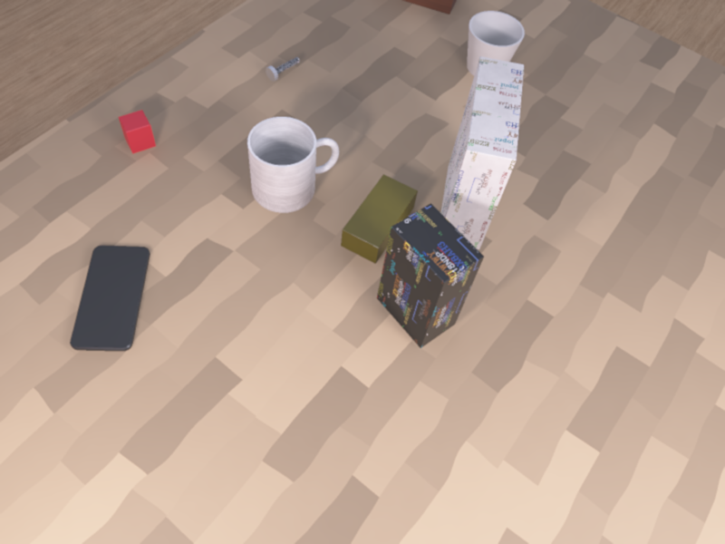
How far is the cup at (x=492, y=34) from where the picture was taken? Roughly is fine. Reply in plain English.
I'd estimate 1.12 meters.
Work out whether the mug at (x=285, y=150) or the surface at (x=164, y=458) is the more distant one. Reply in plain English.
That's the mug at (x=285, y=150).
How far do you reckon the box at (x=427, y=274) is from the cup at (x=492, y=34)? Roughly is fine. Reply in plain English.
They're about 0.59 meters apart.
How far back from the lens is the box at (x=427, y=274)? Roughly is fine. Reply in plain English.
It's about 0.72 meters away.
Depth estimate for the surface at (x=650, y=160), please. Roughly is fine. Reply in plain English.
Maybe 1.05 meters.
If you measured straight from the surface at (x=287, y=208) to the surface at (x=650, y=160) with a ruler, what would you get? Roughly is fine. Reply in plain English.
Best guess: 0.59 meters.
What's the distance to the surface at (x=220, y=7) from the camera position? Roughly is fine. Reply in plain English.
Approximately 2.33 meters.
